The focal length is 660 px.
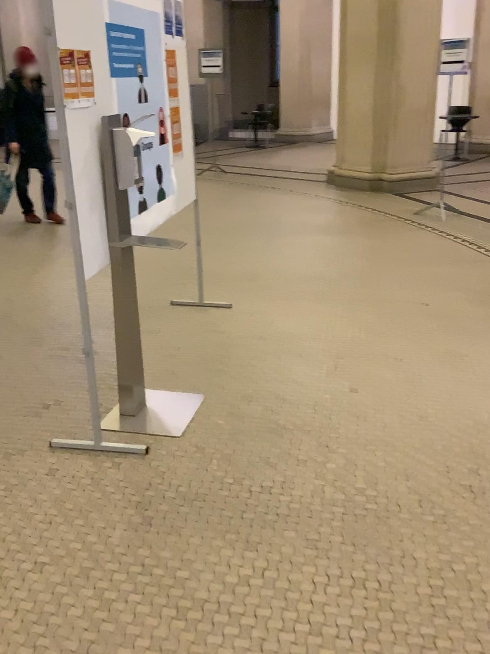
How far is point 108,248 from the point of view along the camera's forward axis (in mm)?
2782

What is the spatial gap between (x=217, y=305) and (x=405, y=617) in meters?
2.74

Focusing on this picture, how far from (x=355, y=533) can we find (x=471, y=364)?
1.55m

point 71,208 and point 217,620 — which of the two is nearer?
point 217,620

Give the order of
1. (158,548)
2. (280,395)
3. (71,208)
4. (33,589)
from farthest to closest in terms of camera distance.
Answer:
(280,395)
(71,208)
(158,548)
(33,589)

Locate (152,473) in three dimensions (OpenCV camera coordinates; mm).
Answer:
(-366, 580, 2659)

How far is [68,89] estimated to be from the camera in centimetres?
242

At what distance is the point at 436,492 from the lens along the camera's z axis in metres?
2.50

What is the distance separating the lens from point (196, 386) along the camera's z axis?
3375mm

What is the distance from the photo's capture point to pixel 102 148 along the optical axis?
2.63 meters

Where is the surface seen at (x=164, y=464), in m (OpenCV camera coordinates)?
(-0.32, 0.56, 2.72)

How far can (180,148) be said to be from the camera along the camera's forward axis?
3934 mm

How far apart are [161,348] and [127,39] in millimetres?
1675

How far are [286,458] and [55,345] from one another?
178 cm

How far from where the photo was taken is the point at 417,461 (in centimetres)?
269

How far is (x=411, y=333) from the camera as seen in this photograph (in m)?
3.92

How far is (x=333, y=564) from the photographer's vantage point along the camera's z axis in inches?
85.3

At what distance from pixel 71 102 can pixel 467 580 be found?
213 centimetres

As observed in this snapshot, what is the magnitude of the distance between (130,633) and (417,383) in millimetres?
1925

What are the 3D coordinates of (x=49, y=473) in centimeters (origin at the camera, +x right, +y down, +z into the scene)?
(-77, 58, 266)

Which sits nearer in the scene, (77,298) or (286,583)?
(286,583)

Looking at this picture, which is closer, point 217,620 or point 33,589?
point 217,620

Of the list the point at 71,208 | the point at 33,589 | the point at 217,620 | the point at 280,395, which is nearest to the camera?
the point at 217,620
